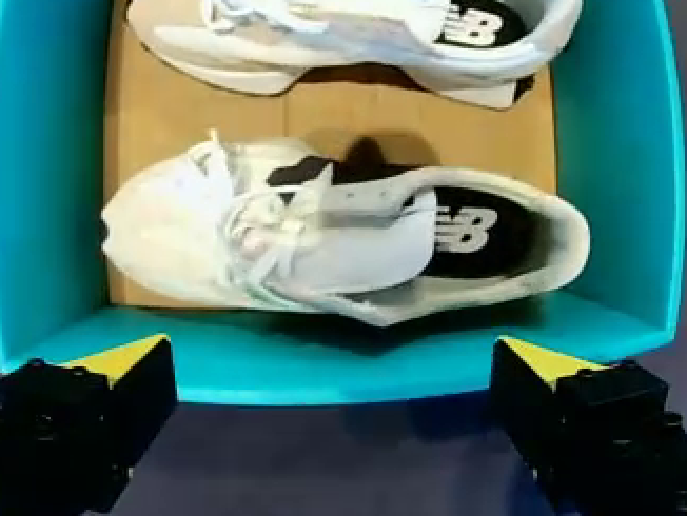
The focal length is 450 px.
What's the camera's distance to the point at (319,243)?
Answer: 8.5 inches.
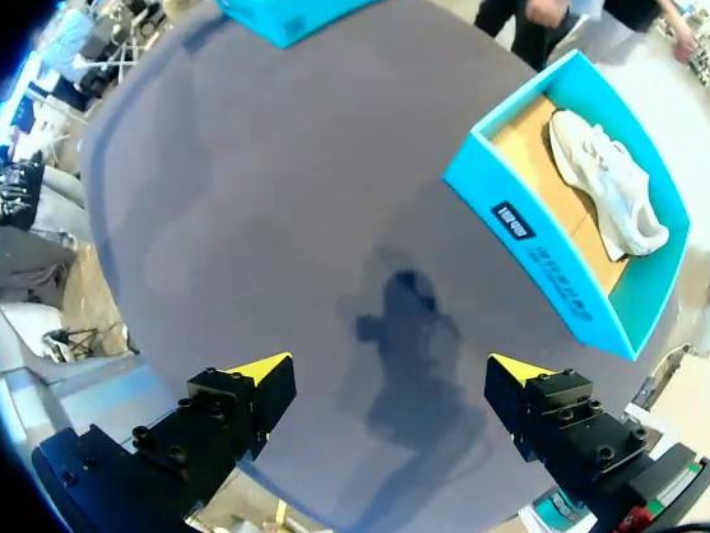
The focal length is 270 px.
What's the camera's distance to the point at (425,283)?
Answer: 14.1 inches.
